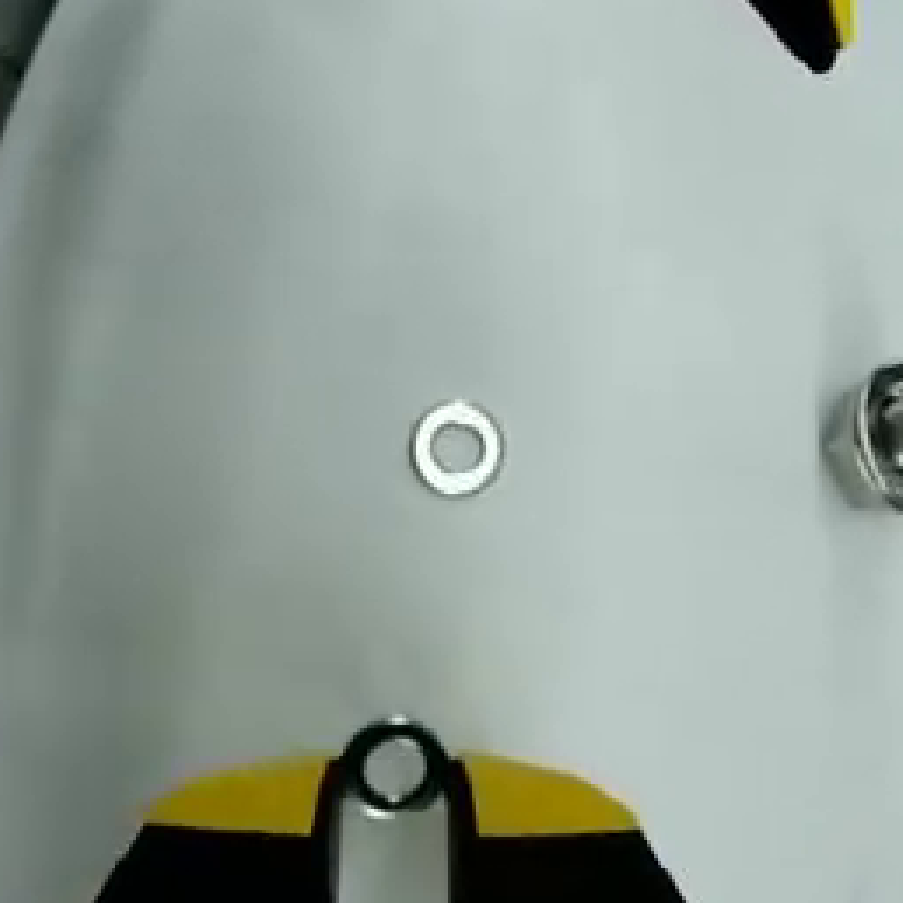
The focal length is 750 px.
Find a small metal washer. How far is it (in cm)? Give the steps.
Position in the image: (460, 418)
Endpoints: (425, 481), (489, 416)
Size in the image = sqrt((489 - 425)**2 + (481 - 416)**2) = 91 px
Actual size ~ 1.9 cm
Distance = focal length * actual size / size in the image = 750 * 1.9 / 91 = 15.7 cm
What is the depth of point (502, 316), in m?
0.161
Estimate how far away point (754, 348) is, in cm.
16.2
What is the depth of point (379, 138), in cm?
17.2
